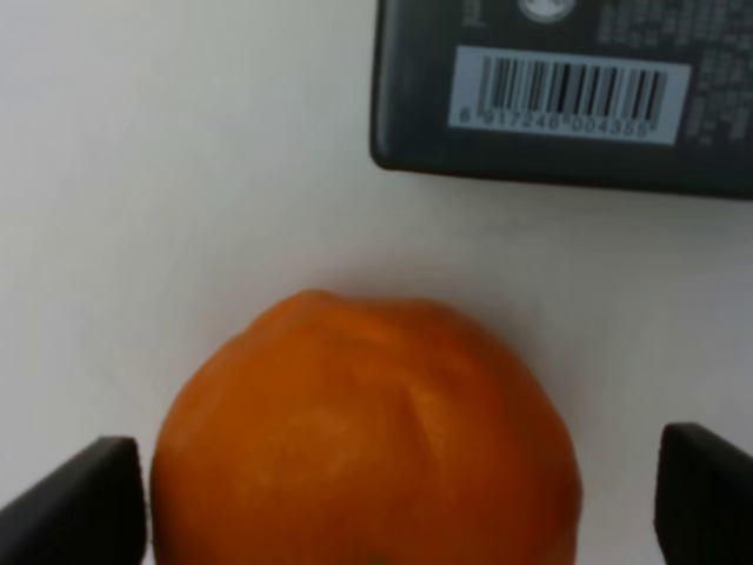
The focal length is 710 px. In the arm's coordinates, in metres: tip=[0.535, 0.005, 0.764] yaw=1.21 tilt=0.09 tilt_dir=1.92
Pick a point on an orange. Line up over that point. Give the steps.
Orange: at (366, 436)
Where the gripper would land: (404, 470)
Gap right in the image ≈ -0.006 m
Gap up in the image ≈ 0.011 m
Image right, in the arm's axes = (cos(yaw), sin(yaw)) = (cos(1.21), sin(1.21)) = (0.353, 0.936)
Image up, in the arm's axes = (-sin(yaw), cos(yaw)) = (-0.936, 0.353)
Move = gap right × image right + gap up × image up = -0.006 × (0.353, 0.936) + 0.011 × (-0.936, 0.353) = (-0.012, -0.002) m
Goal = tip + move = (0.535, 0.005) + (-0.012, -0.002) = (0.523, 0.003) m
Length of the move = √((-0.012)² + (-0.002)²) = 0.012 m
Lined up before the move (within 0.02 m)? 0.012 < 0.02, so yes
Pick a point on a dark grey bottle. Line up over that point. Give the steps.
Dark grey bottle: at (566, 94)
Where the gripper would land: (404, 470)
Gap right in the image ≈ 0.029 m
Gap up in the image ≈ 0.059 m
Image right, in the arm's axes = (cos(yaw), sin(yaw)) = (cos(1.21), sin(1.21)) = (0.353, 0.936)
Image up, in the arm's axes = (-sin(yaw), cos(yaw)) = (-0.936, 0.353)
Move = gap right × image right + gap up × image up = 0.029 × (0.353, 0.936) + 0.059 × (-0.936, 0.353) = (-0.045, 0.048) m
Goal = tip + move = (0.535, 0.005) + (-0.045, 0.048) = (0.490, 0.053) m
Length of the move = √((-0.045)² + 0.048²) = 0.066 m
Lined up before the move (within 0.02 m)? 0.066 ≥ 0.02, so no
